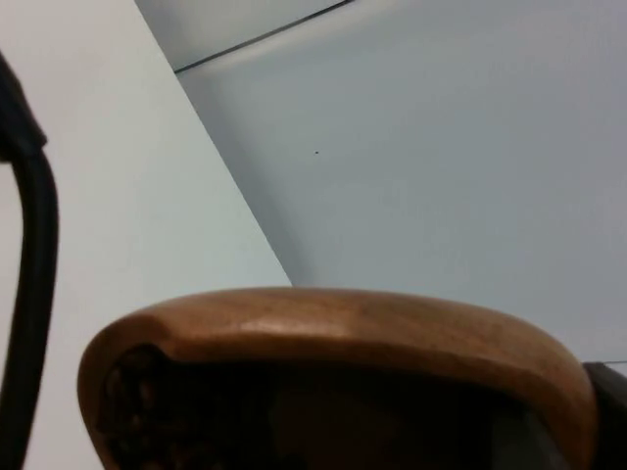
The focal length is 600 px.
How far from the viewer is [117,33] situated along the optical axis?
0.458 meters

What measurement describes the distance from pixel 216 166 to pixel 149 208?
0.096m

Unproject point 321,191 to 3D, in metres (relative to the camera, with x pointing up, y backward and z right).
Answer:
(0.058, -0.572, 0.009)

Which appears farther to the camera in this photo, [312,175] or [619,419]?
[312,175]

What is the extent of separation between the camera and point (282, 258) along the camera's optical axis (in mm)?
645

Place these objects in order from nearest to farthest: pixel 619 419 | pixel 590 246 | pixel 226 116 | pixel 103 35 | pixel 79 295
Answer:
1. pixel 619 419
2. pixel 79 295
3. pixel 103 35
4. pixel 590 246
5. pixel 226 116

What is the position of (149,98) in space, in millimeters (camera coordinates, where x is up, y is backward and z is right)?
(122, -477, -129)

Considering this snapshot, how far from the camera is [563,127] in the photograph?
0.459 metres

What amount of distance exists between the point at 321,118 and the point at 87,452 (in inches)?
12.59

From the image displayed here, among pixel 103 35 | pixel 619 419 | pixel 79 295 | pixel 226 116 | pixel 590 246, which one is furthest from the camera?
pixel 226 116

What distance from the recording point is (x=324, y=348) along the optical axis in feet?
0.288

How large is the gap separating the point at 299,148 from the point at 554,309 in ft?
0.910

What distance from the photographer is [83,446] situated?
15.02 inches

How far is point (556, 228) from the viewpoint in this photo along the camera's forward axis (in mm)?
505

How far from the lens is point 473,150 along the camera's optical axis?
0.490 metres

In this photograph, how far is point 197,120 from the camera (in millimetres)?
522

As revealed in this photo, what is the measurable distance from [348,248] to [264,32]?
0.221 meters

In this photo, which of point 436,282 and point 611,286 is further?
point 436,282

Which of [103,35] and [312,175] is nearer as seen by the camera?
[103,35]

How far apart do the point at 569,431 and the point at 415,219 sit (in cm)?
46.9

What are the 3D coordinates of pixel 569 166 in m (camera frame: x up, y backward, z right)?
(0.067, -0.474, 0.203)

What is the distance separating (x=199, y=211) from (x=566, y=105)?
11.85 inches

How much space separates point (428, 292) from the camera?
1.959 ft
